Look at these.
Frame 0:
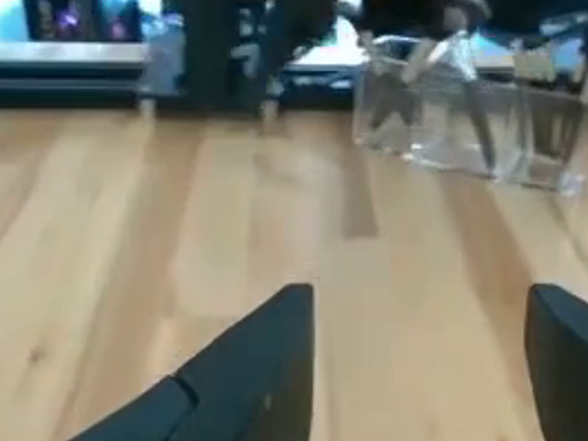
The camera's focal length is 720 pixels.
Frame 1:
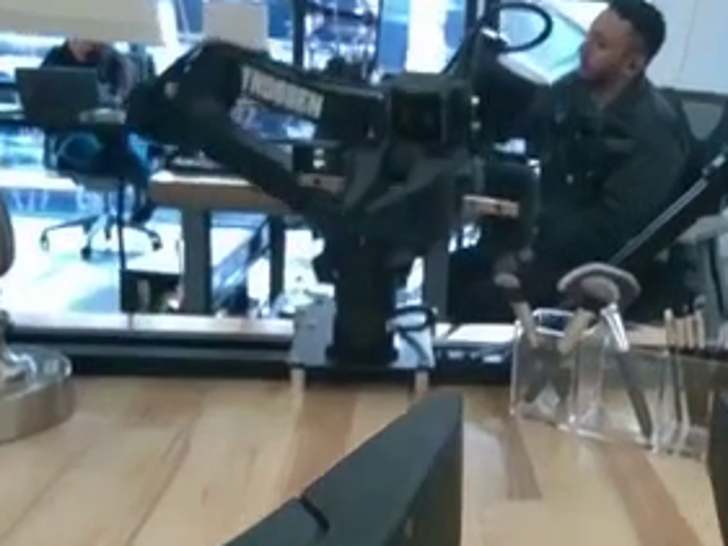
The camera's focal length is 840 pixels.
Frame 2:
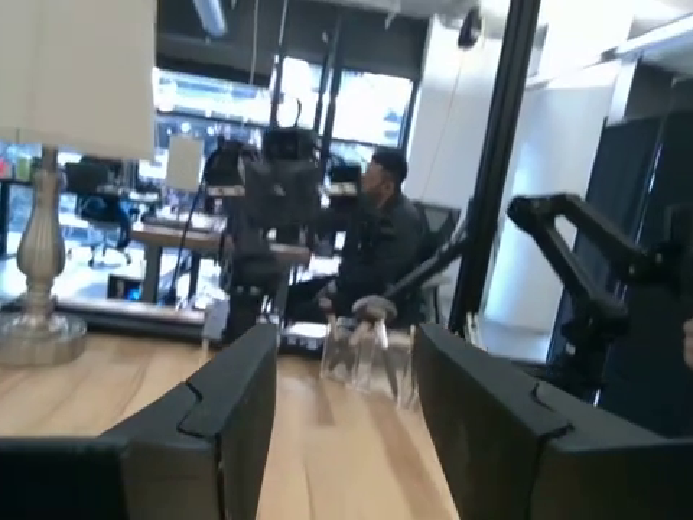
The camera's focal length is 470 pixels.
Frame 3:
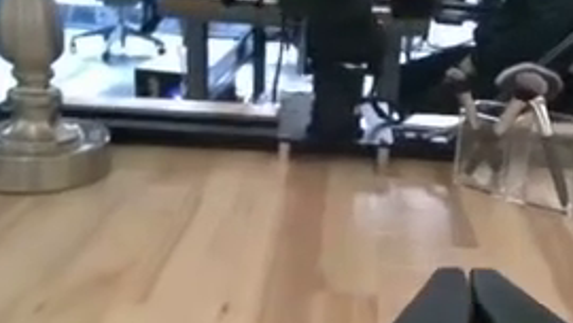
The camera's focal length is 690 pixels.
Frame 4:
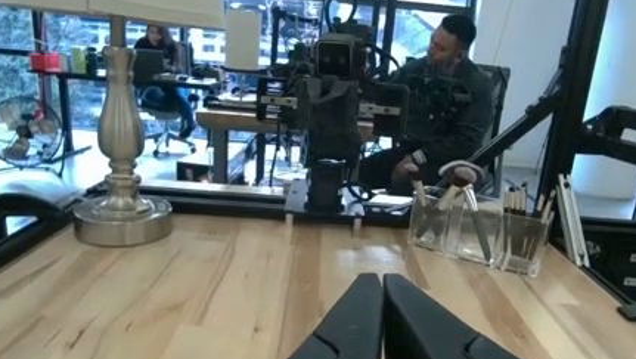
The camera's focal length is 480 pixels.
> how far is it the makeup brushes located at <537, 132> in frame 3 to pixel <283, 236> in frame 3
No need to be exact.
around 266 millimetres
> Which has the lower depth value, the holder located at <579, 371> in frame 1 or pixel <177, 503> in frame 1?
pixel <177, 503> in frame 1
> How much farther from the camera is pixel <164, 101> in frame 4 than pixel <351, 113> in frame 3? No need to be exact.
3850 millimetres
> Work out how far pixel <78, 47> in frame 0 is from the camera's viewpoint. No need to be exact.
around 792 millimetres
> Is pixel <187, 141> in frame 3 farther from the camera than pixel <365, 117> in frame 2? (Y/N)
N
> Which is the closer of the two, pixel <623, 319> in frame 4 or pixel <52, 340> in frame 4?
pixel <52, 340> in frame 4
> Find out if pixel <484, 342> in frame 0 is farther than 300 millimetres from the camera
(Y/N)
Y
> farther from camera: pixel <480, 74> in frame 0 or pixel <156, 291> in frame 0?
pixel <480, 74> in frame 0
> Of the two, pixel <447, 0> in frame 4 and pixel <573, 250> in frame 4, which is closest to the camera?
pixel <573, 250> in frame 4
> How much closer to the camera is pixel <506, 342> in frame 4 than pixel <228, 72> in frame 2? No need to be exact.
3534 millimetres
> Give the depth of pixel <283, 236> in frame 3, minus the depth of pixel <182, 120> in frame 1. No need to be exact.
-210 millimetres
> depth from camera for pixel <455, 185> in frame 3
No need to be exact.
around 699 millimetres
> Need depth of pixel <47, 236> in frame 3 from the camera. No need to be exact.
around 582 millimetres
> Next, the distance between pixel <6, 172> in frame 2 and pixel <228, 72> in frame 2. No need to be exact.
around 2043 millimetres
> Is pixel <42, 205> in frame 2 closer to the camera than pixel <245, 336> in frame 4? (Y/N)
N
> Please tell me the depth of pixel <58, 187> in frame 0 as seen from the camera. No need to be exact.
around 541 millimetres
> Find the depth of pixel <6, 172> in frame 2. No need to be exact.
around 3641 millimetres
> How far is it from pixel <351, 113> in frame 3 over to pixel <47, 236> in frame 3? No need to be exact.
around 340 millimetres
